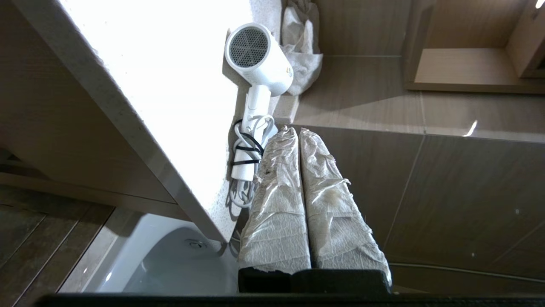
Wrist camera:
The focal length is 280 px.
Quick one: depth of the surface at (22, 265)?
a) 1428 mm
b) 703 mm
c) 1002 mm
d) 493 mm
d
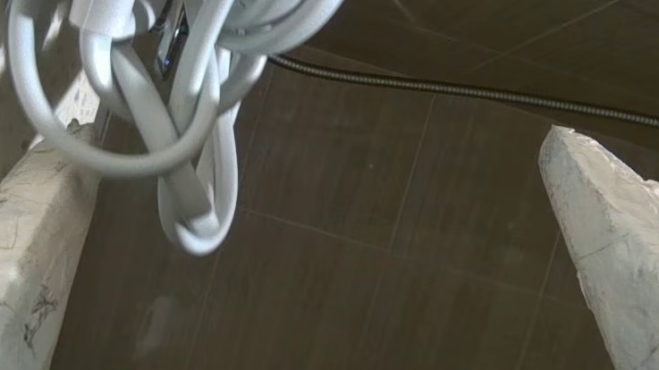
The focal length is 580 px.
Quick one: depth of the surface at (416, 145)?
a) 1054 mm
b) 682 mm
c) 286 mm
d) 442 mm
a
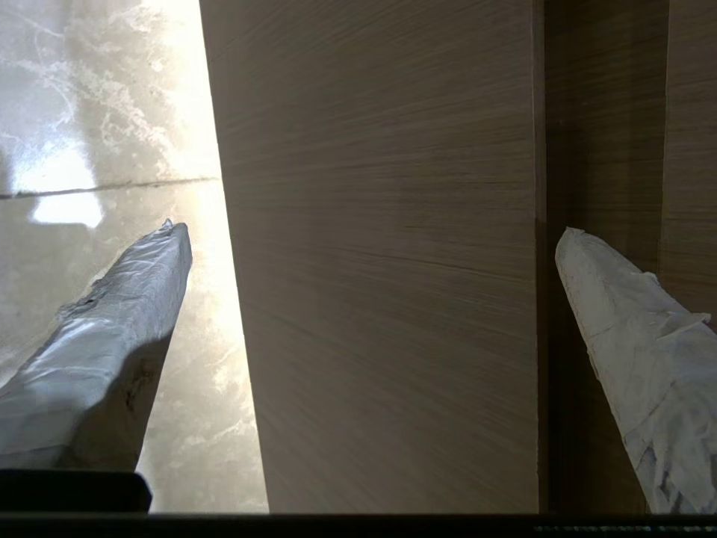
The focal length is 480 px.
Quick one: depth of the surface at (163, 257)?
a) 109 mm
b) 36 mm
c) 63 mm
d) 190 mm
a
